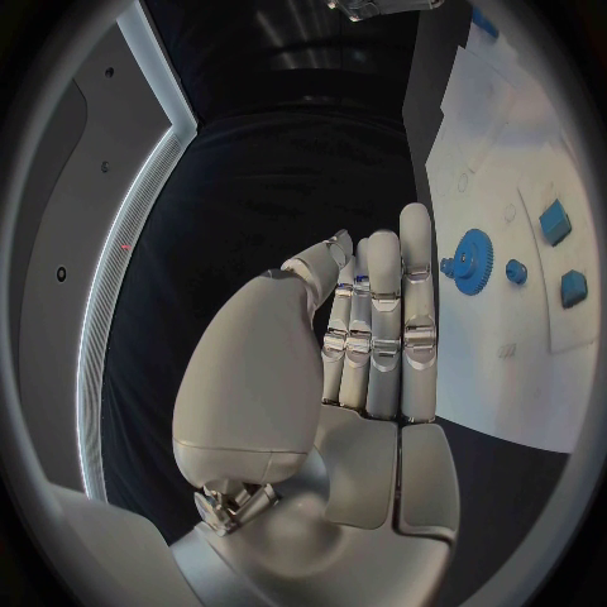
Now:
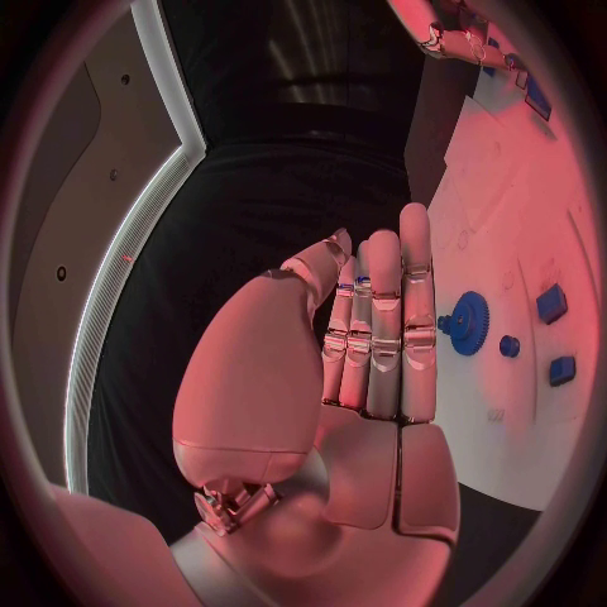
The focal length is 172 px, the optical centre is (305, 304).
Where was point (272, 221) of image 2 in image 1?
[269, 189]
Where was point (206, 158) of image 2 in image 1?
[198, 136]
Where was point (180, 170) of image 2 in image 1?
[172, 151]
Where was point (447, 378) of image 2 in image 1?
[452, 322]
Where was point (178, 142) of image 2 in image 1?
[168, 123]
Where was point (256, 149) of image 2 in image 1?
[248, 121]
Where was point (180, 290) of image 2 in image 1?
[181, 268]
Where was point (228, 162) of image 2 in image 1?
[221, 137]
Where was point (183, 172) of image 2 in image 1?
[176, 153]
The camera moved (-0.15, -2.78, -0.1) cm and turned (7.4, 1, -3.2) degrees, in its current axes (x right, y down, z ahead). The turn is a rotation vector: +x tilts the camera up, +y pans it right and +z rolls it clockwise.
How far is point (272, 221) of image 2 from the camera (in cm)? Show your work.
In image 1: (269, 189)
Lens distortion: too large to triangulate
Depth by eye ≈ 83.6 cm
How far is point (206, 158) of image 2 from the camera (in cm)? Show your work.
In image 1: (198, 136)
Lens distortion: too large to triangulate
Depth by eye ≈ 120.6 cm
